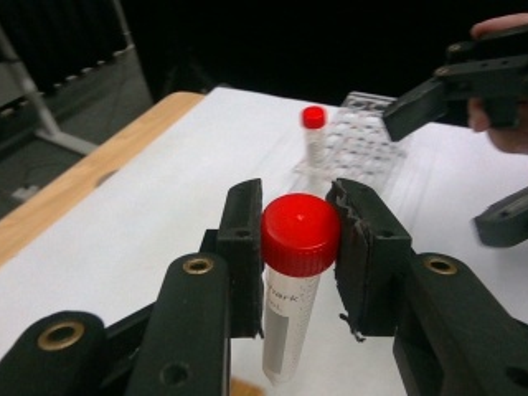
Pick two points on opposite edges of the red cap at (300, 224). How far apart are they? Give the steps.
Physical size ≈ 2.1 cm
Opposite edges: (300, 193), (300, 276)
Size in the image = 276 - 193 = 83 px
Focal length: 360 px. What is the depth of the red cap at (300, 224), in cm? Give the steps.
Depth = focal length · physical size / size in the image = 360 · 2.1 / 83 = 9.1 cm
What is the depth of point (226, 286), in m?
0.07
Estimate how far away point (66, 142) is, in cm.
161.7
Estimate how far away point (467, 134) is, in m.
0.46
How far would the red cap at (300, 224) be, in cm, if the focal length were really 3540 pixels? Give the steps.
Depth = focal length · physical size / size in the image = 3540 · 2.1 / 83 = 89.6 cm
